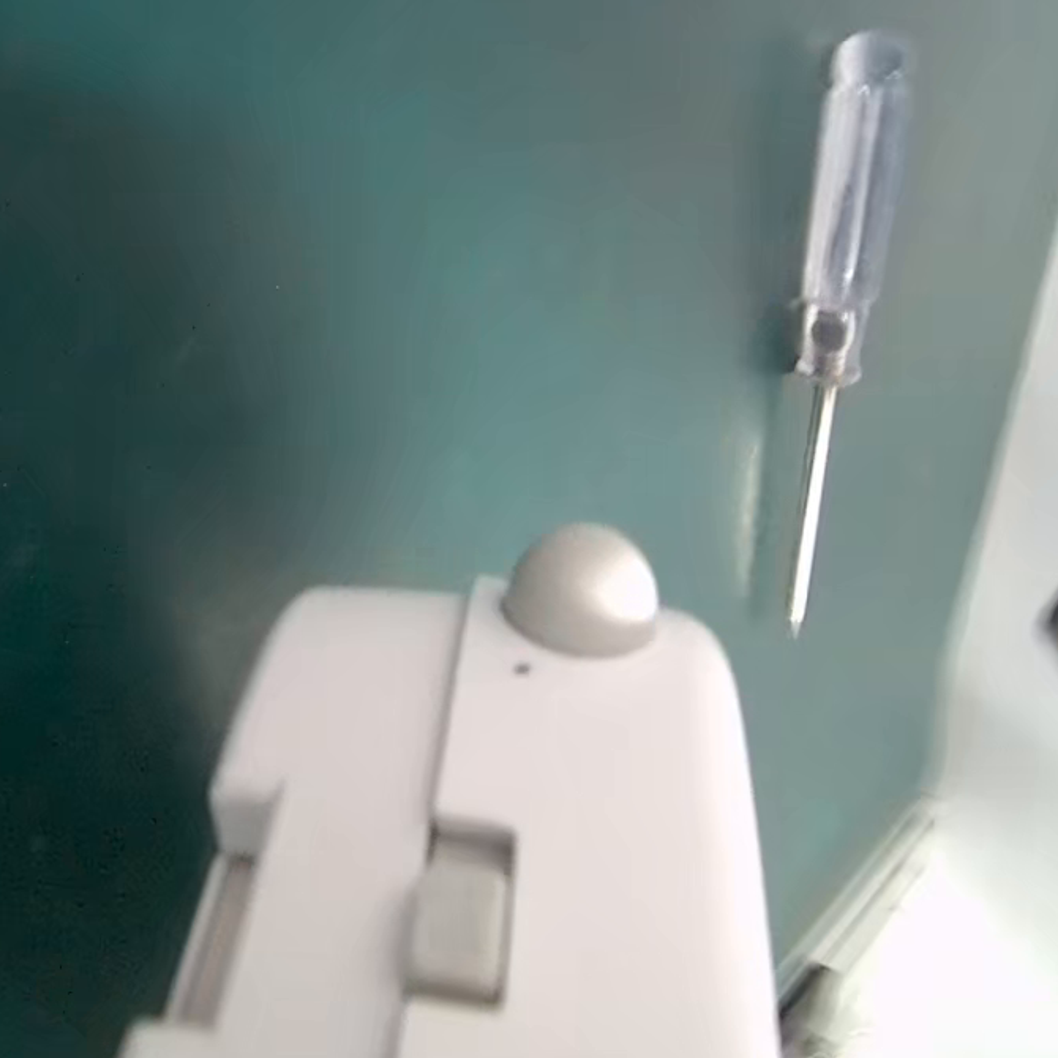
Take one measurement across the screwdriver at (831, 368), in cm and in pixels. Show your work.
Physical size ≈ 15.0 cm
Opposite edges: (797, 633), (875, 30)
Apparent size = √((875 - 797)² + (633 - 30)²) = 608 px
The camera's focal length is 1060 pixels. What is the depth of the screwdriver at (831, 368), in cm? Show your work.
Distance = focal length · physical size / apparent size = 1060 · 15.0 / 608 = 26.2 cm
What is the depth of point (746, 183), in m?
0.21
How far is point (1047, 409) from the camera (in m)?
0.56
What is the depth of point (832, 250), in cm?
24.8
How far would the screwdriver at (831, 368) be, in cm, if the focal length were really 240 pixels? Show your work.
Distance = focal length · physical size / apparent size = 240 · 15.0 / 608 = 5.9 cm
